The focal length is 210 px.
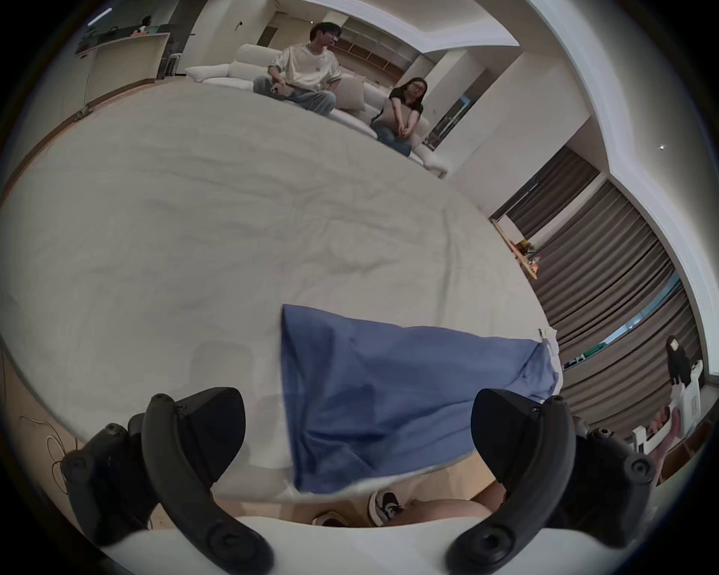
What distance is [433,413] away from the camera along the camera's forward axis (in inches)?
8.03

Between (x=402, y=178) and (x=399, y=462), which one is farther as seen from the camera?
(x=402, y=178)

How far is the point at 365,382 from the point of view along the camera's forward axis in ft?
0.62

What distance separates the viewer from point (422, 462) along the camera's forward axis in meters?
0.16

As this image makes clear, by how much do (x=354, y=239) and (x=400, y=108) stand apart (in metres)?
2.02

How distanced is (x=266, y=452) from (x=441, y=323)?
0.27m

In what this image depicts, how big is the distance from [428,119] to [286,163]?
149.87 inches

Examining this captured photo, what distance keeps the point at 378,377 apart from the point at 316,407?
2.71 inches

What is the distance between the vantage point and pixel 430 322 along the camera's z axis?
0.946 feet

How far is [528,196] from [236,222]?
167.52 inches

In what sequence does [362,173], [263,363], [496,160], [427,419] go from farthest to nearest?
[496,160]
[362,173]
[427,419]
[263,363]

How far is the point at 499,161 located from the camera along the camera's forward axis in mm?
1531

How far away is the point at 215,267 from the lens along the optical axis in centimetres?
17.3

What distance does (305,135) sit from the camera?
1.487 feet

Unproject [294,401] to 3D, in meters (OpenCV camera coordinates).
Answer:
(-0.052, 0.091, 0.151)

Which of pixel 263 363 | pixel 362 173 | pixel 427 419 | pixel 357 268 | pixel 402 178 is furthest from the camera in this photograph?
pixel 402 178

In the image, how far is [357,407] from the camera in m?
0.17

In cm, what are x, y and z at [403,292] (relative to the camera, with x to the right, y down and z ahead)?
(6.0, 0.5, 29.2)

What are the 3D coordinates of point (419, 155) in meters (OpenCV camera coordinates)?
(0.623, -1.381, 1.873)

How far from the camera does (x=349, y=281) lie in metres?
0.25

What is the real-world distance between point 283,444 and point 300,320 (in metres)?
0.11

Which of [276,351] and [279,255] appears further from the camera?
[279,255]

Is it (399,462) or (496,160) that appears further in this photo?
(496,160)
